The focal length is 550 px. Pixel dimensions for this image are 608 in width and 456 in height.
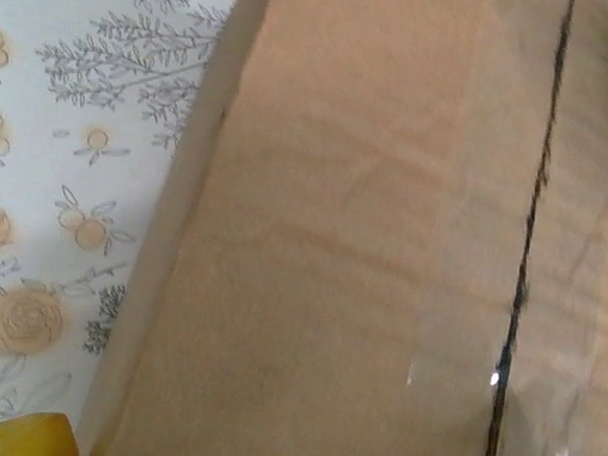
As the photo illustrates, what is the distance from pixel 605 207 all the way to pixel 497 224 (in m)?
0.033

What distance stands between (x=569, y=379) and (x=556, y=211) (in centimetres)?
3.5

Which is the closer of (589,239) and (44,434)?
(44,434)

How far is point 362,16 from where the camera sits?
10.6 centimetres

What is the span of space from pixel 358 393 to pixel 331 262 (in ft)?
0.074

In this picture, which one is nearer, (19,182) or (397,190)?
(397,190)

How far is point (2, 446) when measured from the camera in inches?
3.18

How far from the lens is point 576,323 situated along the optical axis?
112 mm

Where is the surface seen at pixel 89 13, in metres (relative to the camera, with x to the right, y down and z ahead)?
(-0.098, -0.098, 0.257)

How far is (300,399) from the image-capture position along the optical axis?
0.290 feet

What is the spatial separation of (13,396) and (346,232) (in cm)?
18.7

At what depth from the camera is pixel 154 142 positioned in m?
0.257

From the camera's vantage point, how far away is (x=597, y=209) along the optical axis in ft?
0.394

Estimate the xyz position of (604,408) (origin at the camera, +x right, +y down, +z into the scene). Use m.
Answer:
(0.064, 0.038, 0.111)

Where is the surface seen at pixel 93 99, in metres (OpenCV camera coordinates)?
(-0.094, -0.058, 0.251)

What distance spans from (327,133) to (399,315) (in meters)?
0.035

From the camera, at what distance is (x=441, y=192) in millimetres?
105

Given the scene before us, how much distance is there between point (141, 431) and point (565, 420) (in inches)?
3.20

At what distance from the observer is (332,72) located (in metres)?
0.101

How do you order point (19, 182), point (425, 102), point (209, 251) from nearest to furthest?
1. point (209, 251)
2. point (425, 102)
3. point (19, 182)

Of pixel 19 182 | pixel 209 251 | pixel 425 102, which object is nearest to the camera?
pixel 209 251

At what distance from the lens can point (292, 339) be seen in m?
0.089

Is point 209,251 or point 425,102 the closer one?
point 209,251
